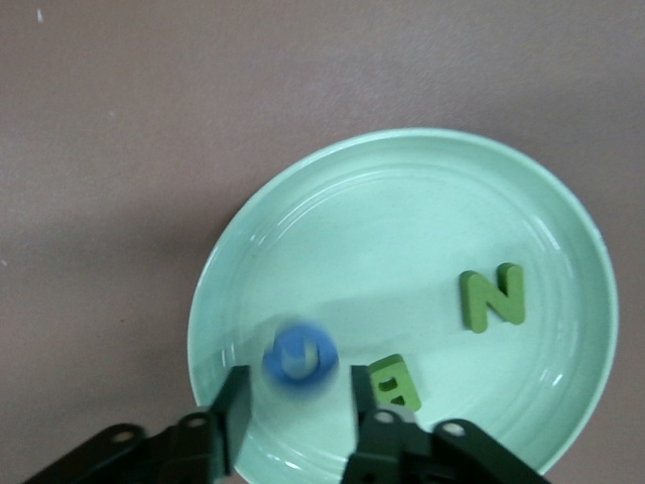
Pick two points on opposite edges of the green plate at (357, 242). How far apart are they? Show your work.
Physical size: about 19.0 cm
Edges: (190, 315), (616, 292)
Size in the image = sqrt((616 - 190)^2 + (315 - 292)^2) = 427 px
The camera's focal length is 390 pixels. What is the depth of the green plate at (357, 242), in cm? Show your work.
Distance = focal length * physical size / size in the image = 390 * 19.0 / 427 = 17.4 cm
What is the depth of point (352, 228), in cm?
18.6
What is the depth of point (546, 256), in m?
0.19
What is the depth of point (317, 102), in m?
0.18
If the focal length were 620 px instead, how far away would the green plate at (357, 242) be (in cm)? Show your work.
Distance = focal length * physical size / size in the image = 620 * 19.0 / 427 = 27.6 cm
